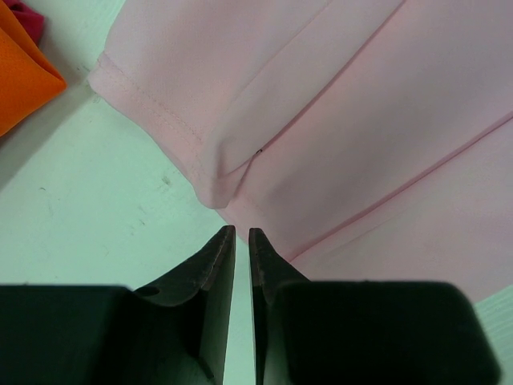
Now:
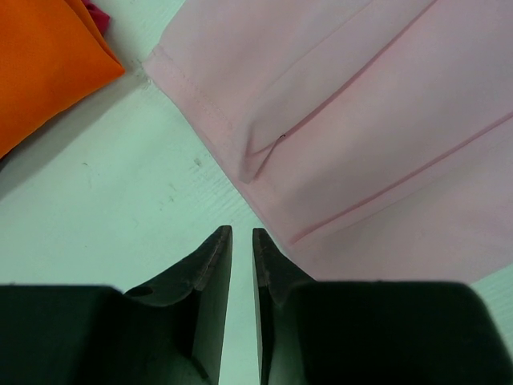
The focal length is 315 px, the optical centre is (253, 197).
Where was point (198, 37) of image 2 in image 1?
[151, 37]
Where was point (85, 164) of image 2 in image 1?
[42, 188]
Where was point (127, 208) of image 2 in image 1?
[95, 235]
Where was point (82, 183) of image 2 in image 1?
[42, 209]
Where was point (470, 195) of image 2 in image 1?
[473, 204]
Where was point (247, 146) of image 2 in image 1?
[220, 161]
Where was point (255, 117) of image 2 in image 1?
[226, 129]
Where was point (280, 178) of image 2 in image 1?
[261, 195]
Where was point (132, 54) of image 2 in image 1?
[77, 60]
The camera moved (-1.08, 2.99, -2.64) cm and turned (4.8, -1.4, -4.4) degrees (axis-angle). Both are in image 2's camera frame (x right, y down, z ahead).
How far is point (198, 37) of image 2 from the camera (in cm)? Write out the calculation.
Match in image 1: (151, 37)
Lens distortion: small
Corrected for the turn = (151, 37) rotated by (-4.8, 1.4, 4.4) degrees = (174, 63)
Shift in y = 63 − 37 = 26 px
Pixels from centre = 63 − 197 = -134 px
Depth = (focal length × move down − pixels from centre × move ahead) ÷ shift = (315 × 2.99 − (-134) × (-2.64)) ÷ 26 = (941.85 − 353.76) ÷ 26 = 588.09 ÷ 26 = 22.6 cm
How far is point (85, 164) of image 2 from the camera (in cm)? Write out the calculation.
Match in image 1: (42, 188)
Lens distortion: small
Corrected for the turn = (42, 188) rotated by (-4.8, 1.4, 4.4) degrees = (53, 199)
Shift in y = 199 − 164 = 35 px
Pixels from centre = 199 − 197 = 2 px
Depth = (focal length × move down − pixels from centre × move ahead) ÷ shift = (315 × 2.99 − 2 × (-2.64)) ÷ 35 = (941.85 − (-5.28)) ÷ 35 = 947.13 ÷ 35 = 27.1 cm
